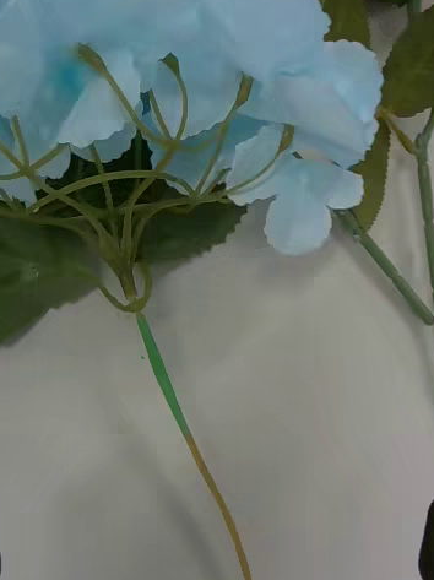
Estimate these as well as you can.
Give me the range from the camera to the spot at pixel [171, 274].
It's 0.194 metres away.

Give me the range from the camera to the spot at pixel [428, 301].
It's 0.249 metres away.

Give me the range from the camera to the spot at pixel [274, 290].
It's 0.212 metres away.

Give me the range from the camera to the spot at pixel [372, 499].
It's 0.222 metres away.

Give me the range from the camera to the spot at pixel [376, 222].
It's 0.240 metres away.

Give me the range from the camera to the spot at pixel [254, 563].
It's 0.196 metres away.

